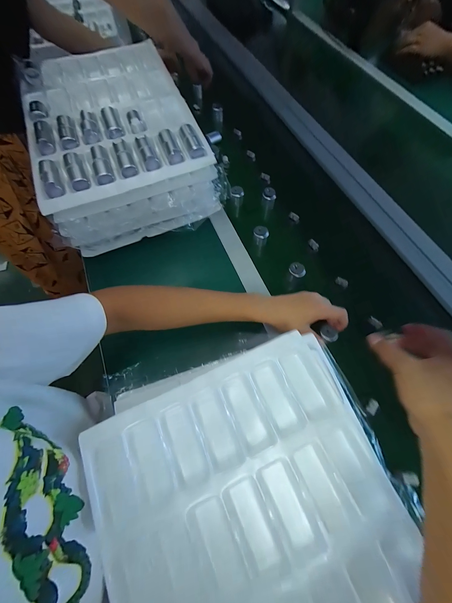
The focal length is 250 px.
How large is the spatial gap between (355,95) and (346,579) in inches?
60.97

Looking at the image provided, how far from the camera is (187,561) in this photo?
26.1cm

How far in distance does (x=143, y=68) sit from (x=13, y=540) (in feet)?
2.759

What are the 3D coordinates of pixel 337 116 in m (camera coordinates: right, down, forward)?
(0.562, -0.929, 1.242)

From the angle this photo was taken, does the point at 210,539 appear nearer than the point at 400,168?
Yes

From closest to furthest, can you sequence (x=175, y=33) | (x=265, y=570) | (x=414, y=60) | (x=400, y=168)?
(x=265, y=570) → (x=175, y=33) → (x=414, y=60) → (x=400, y=168)

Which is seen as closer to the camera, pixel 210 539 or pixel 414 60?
pixel 210 539

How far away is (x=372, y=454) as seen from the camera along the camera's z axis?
12.19 inches

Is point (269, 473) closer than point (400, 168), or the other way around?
point (269, 473)

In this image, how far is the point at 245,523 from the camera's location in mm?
282

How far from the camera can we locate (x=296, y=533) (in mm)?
275

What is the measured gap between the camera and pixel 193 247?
1.937 ft

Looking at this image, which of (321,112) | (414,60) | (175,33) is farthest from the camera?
(321,112)

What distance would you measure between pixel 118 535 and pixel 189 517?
0.076 m

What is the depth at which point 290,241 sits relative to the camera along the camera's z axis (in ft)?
2.713

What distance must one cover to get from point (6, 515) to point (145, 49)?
2.950ft

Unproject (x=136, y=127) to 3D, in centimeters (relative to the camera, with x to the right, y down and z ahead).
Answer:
(-18.4, -35.8, 50.8)

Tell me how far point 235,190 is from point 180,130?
16.5 cm

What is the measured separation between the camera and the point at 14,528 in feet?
0.677

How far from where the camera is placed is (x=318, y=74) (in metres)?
1.184

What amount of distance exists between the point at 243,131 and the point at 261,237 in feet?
1.622

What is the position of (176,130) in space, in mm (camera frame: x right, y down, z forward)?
(-102, -351, 508)

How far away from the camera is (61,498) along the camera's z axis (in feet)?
0.841
